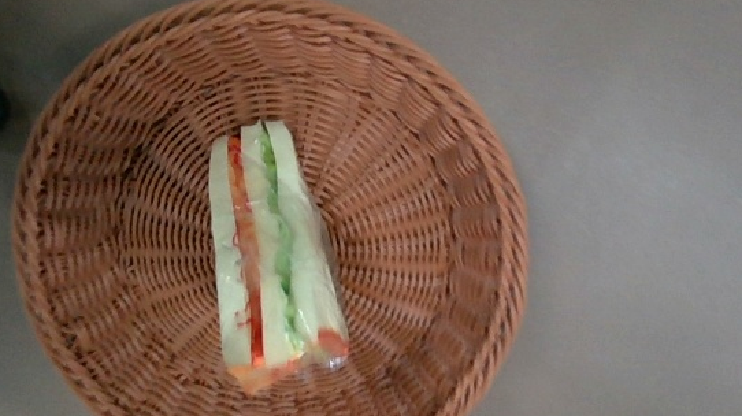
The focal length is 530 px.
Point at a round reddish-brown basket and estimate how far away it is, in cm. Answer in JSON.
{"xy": [408, 171], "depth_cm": 32.9}
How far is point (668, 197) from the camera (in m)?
0.343
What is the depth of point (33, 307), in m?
0.307
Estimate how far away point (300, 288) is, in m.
0.248
